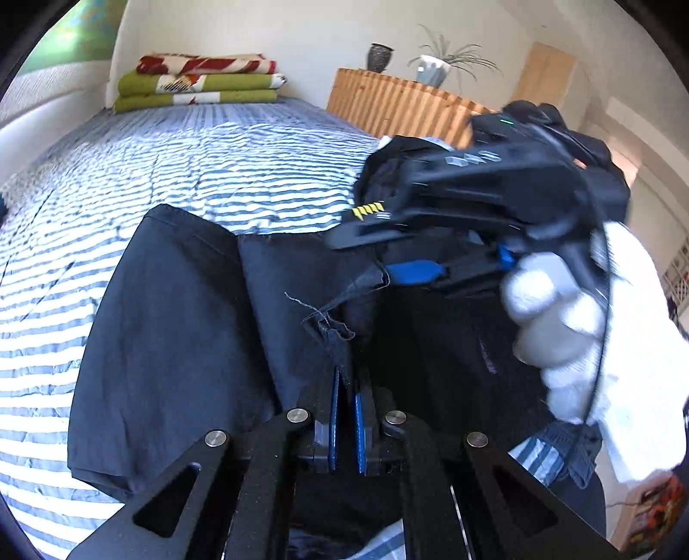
depth at the spot at (257, 495) (meters) = 0.04
the spot at (183, 181) range from camera (meters) = 0.33
the spot at (451, 87) camera distance (meters) = 0.87
